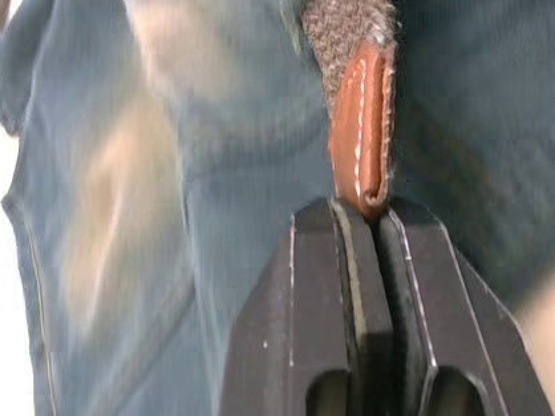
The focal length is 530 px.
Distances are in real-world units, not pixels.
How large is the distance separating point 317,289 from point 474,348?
0.77 inches

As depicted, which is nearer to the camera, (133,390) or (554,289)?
(554,289)

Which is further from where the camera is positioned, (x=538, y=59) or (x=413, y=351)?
(x=538, y=59)

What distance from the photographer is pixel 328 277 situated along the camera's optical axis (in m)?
0.07

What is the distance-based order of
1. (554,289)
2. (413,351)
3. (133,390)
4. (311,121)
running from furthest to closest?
1. (133,390)
2. (311,121)
3. (554,289)
4. (413,351)

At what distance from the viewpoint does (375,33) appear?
3.58 inches

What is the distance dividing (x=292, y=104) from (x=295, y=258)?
0.257 feet

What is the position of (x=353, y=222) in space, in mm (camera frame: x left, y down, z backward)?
(-11, 2, -77)

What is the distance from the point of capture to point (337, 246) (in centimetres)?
7.0

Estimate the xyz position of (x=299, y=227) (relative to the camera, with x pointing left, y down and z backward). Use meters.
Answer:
(-0.003, 0.003, -0.074)

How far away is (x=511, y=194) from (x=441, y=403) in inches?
2.11

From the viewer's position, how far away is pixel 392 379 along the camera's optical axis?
0.06 metres

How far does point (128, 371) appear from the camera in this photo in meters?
0.21

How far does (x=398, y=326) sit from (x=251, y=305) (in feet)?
0.06

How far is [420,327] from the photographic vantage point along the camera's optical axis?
60 mm

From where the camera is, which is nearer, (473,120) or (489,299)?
(489,299)

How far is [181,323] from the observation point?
182mm

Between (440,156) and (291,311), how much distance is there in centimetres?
6.0

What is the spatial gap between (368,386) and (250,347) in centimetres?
1.5

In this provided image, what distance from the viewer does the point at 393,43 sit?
0.09 m

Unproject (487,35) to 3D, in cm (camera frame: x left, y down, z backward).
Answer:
(-4.4, -3.6, -10.5)

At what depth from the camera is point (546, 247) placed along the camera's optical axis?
0.09 metres

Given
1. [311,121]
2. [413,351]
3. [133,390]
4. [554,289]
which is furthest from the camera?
[133,390]
